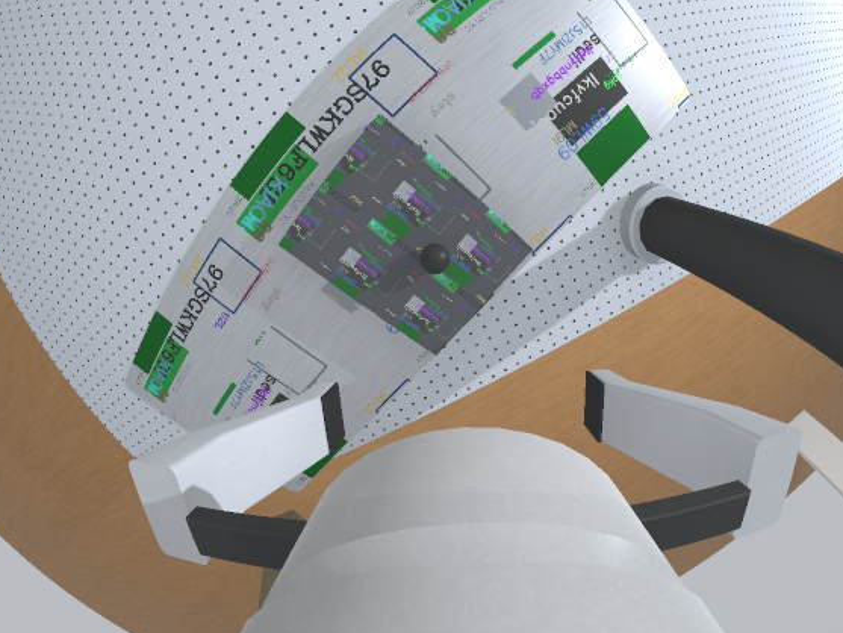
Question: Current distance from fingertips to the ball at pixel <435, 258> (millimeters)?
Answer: 182 millimeters

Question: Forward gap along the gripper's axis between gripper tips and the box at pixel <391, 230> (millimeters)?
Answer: 184 millimeters

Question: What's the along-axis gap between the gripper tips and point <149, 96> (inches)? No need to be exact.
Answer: 5 inches

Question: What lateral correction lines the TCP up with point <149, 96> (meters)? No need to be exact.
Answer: 0.29 meters to the left

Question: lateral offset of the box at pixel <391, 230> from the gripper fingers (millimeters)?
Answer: 56 millimeters to the left

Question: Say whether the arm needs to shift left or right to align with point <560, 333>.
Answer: right

